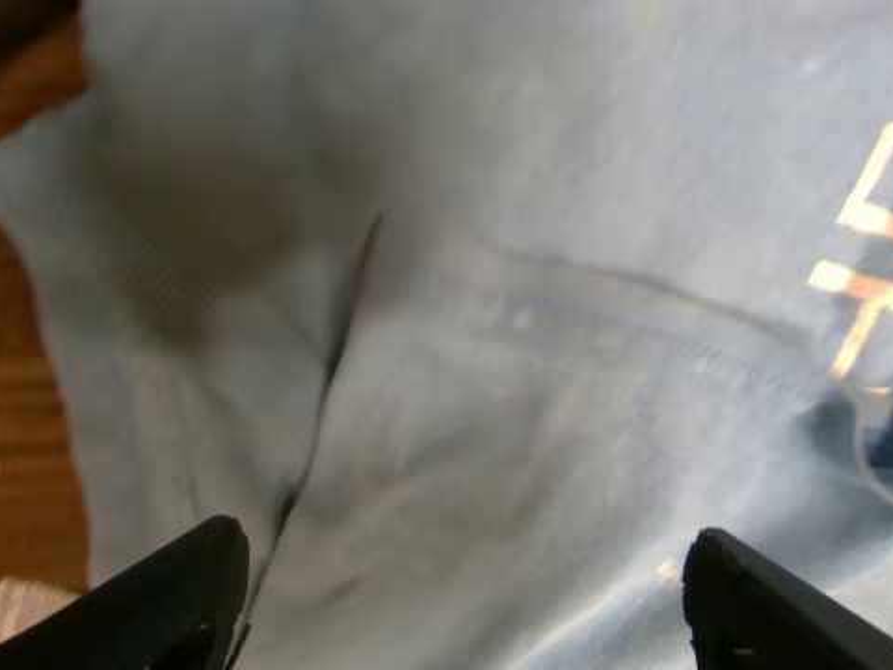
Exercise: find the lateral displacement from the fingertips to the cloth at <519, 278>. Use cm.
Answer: Right 1.1 centimetres.
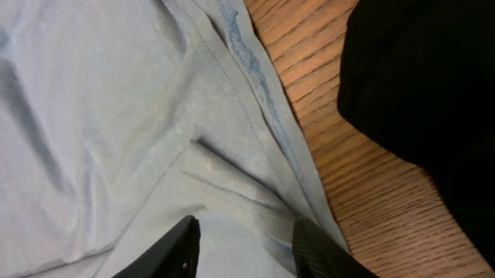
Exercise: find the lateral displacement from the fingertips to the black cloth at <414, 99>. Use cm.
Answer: Right 7.8 centimetres.
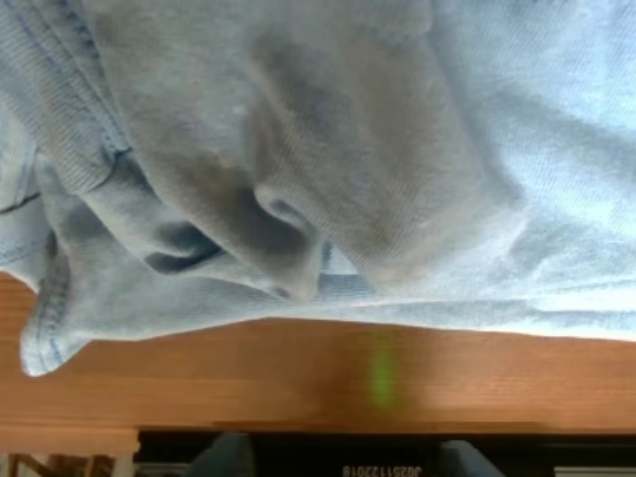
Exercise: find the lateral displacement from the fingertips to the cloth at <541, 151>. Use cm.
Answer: Right 4.5 centimetres.
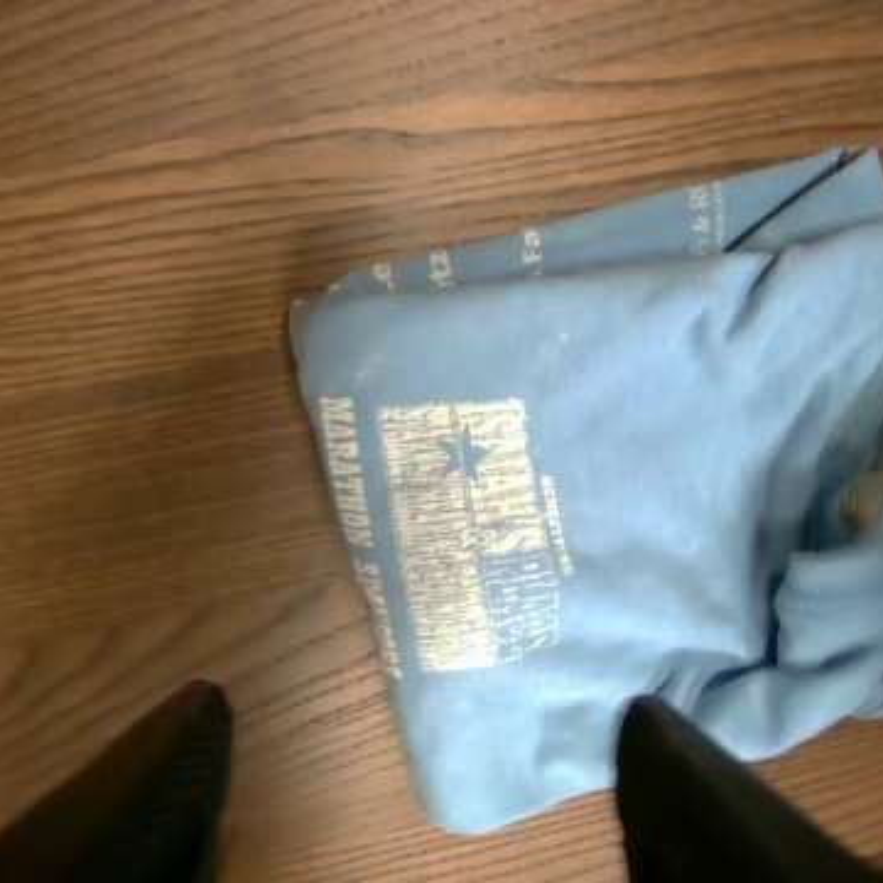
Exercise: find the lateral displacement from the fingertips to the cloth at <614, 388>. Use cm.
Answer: Right 6.1 centimetres.
